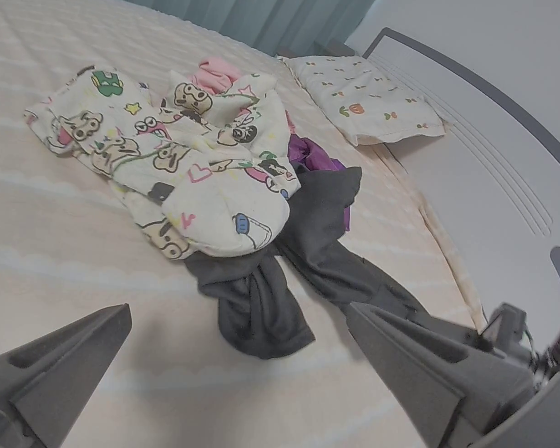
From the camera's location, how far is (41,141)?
161mm

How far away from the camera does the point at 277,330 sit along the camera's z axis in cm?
20.5

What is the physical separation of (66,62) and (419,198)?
3.199ft

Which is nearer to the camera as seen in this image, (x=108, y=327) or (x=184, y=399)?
(x=108, y=327)

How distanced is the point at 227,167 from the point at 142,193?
7.7cm

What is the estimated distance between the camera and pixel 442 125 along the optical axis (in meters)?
0.693

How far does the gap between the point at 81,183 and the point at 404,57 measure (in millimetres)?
1215

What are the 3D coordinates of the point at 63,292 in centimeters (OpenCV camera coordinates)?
(-15.7, 5.7, 12.9)

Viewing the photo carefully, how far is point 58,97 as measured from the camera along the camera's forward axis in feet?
0.529

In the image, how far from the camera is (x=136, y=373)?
13.7 cm

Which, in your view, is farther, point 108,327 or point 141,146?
point 141,146

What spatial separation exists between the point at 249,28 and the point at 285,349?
1.505m

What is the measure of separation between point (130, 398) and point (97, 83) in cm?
32.4

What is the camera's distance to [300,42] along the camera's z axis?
125.5 cm

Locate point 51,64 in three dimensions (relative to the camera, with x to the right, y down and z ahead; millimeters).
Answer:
(-361, -251, 213)

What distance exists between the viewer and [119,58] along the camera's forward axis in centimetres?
32.1

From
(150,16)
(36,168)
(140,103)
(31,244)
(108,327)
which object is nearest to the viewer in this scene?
(108,327)

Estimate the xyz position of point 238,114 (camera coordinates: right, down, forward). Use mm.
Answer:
(-48, -133, 265)

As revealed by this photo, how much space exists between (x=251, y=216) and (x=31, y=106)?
0.951 feet

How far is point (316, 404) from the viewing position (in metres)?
0.202

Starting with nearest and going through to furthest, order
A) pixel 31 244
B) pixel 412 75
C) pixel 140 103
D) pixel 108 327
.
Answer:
1. pixel 108 327
2. pixel 31 244
3. pixel 140 103
4. pixel 412 75

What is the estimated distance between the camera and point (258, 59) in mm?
820

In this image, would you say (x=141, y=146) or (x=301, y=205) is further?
(x=301, y=205)
